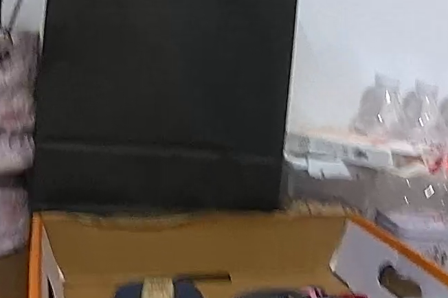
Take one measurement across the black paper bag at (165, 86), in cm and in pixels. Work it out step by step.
Real size ≈ 25.0 cm
Opposite edges: (38, 78), (288, 94)
Size in pixels = √((288 − 38)² + (94 − 78)²) = 251 px
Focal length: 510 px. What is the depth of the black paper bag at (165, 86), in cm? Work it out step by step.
Distance = focal length × real size / size in pixels = 510 × 25.0 / 251 = 50.8 cm
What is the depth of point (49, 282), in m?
0.388
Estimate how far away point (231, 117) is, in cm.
50.5
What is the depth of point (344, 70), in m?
0.612
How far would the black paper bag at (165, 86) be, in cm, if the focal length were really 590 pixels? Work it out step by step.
Distance = focal length × real size / size in pixels = 590 × 25.0 / 251 = 58.8 cm
